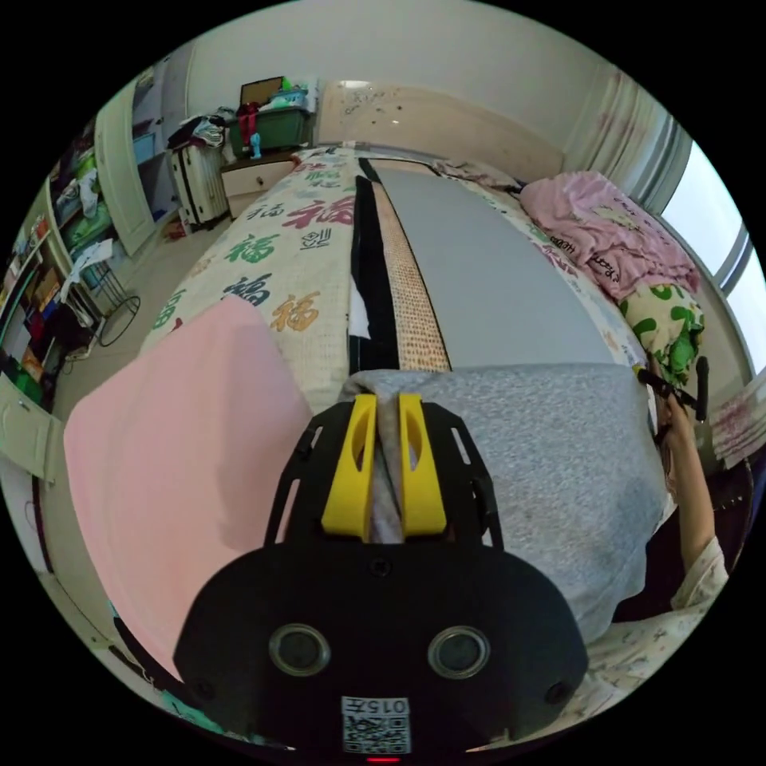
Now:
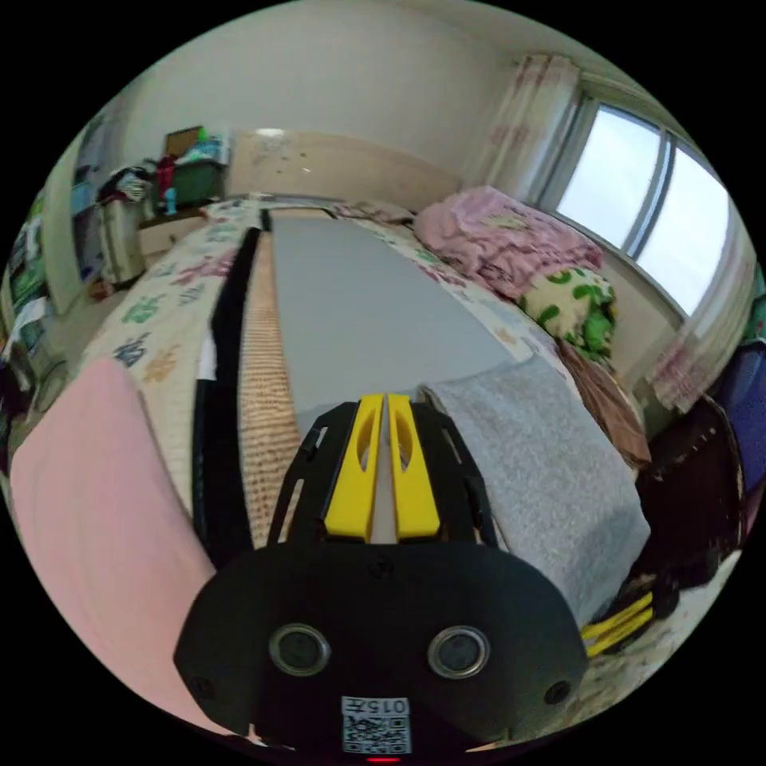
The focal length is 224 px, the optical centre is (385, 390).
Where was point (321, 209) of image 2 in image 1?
[423, 164]
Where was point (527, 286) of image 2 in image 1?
[630, 290]
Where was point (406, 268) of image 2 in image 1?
[525, 246]
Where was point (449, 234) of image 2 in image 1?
[560, 215]
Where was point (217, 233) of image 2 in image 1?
[320, 178]
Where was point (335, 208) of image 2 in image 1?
[438, 165]
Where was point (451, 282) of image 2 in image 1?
[565, 268]
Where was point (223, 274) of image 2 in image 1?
[347, 222]
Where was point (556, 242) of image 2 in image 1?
[662, 253]
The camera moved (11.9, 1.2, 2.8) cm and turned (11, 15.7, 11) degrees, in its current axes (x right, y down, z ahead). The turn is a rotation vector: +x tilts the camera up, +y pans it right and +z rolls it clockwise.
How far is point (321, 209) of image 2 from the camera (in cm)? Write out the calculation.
Match in image 1: (423, 164)
Lens distortion: too large to triangulate
Estimated depth ≈ 124.5 cm
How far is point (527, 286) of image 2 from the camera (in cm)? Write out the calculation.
Match in image 1: (630, 290)
Lens distortion: too large to triangulate
Estimated depth ≈ 84.4 cm
